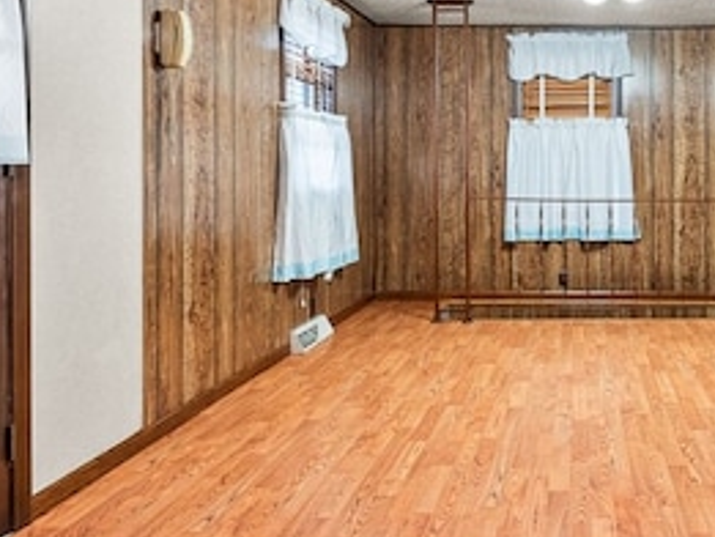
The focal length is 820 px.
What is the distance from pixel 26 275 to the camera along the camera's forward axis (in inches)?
111

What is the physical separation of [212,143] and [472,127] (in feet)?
10.8

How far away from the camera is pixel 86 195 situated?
313cm

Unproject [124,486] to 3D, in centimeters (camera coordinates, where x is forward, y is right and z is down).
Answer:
(315, -74, 72)

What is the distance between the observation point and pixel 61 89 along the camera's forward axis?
2.95 m

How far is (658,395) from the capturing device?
3781 millimetres

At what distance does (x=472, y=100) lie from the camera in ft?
22.5

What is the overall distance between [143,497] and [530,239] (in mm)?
4429

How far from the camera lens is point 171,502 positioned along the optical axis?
2.95 m

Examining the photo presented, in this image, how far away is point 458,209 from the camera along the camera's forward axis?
7.01m

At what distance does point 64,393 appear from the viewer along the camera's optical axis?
3058 mm

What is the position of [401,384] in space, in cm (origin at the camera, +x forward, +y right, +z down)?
(432, 25, 58)

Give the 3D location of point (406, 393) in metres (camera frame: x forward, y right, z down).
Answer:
(4.15, 0.27, 0.60)

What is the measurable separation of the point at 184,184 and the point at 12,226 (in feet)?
3.75

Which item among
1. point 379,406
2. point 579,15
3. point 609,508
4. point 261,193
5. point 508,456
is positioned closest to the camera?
point 609,508

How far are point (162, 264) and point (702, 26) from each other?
15.9ft

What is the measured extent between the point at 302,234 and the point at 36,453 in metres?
2.41

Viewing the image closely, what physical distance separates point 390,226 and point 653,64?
265 cm

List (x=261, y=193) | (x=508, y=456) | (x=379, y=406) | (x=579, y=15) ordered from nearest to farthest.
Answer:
(x=508, y=456) < (x=379, y=406) < (x=261, y=193) < (x=579, y=15)

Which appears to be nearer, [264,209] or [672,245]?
[264,209]

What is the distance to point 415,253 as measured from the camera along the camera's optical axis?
7.19 metres

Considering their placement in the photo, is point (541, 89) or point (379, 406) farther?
point (541, 89)
